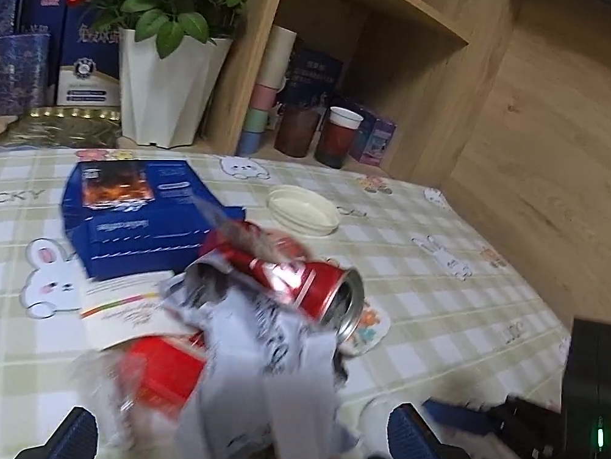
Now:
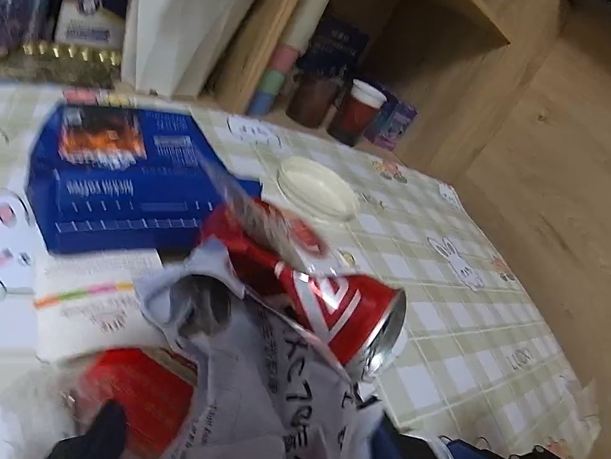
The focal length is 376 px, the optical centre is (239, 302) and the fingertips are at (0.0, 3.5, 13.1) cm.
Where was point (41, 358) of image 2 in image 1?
[90, 350]
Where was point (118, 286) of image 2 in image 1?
[144, 295]
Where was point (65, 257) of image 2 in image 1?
[101, 282]
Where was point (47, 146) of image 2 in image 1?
[73, 198]
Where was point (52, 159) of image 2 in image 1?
[78, 207]
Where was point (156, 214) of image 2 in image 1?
[168, 242]
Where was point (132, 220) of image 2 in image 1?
[150, 250]
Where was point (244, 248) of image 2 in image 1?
[231, 254]
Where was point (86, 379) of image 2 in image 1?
[125, 359]
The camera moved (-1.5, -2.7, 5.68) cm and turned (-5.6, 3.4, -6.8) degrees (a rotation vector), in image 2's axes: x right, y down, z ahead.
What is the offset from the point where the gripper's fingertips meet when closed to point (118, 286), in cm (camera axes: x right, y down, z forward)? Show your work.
Same point in image 1: (144, 295)
Lens distortion: small
With the camera's turn undone = (144, 295) rotated by (5.6, -3.4, 6.8) degrees = (123, 245)
Parallax in y = 245 - 286 = -41 px
Pixels from centre = 245 - 302 = -57 px
Depth = (focal length * move down - pixels from centre * move ahead) / parallax = (376 * (-2.7) - (-57) * 5.68) / (-41) = (-1015.2 - (-323.76)) / (-41) = -691.44 / (-41) = 16.9 cm
Right of the camera ≈ -5.7 cm
Down from the camera ≈ -0.7 cm
Offset = (right, down, depth) - fingertips = (-5.7, -0.7, 16.9) - (0.0, 3.5, 13.1) = (-5.7, -4.2, 3.8) cm
Between the fingers? no
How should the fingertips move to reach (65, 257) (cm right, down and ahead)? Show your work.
Same point in image 1: (101, 282)
Lens distortion: noticeable, but triangulation still works here
With the camera's turn undone = (101, 282) rotated by (5.6, -3.4, 6.8) degrees = (79, 226)
Parallax in y = 226 - 257 = -31 px
Pixels from centre = 226 - 302 = -76 px
Depth = (focal length * move down - pixels from centre * move ahead) / parallax = (376 * (-2.7) - (-76) * 5.68) / (-31) = (-1015.2 - (-431.68)) / (-31) = -583.52 / (-31) = 18.8 cm
Right of the camera ≈ -9.5 cm
Down from the camera ≈ -2.5 cm
Offset = (right, down, depth) - fingertips = (-9.5, -2.5, 18.8) - (0.0, 3.5, 13.1) = (-9.5, -6.0, 5.7) cm
Between the fingers? no
